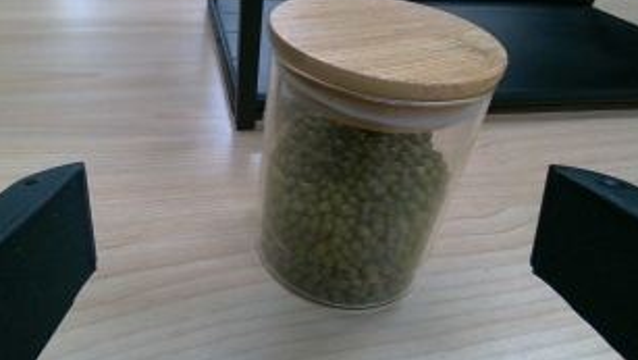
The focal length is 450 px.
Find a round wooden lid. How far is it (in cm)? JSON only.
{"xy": [387, 48], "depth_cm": 11.8}
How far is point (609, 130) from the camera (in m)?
0.268
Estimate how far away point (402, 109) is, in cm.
10.8
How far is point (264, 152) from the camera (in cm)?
15.0
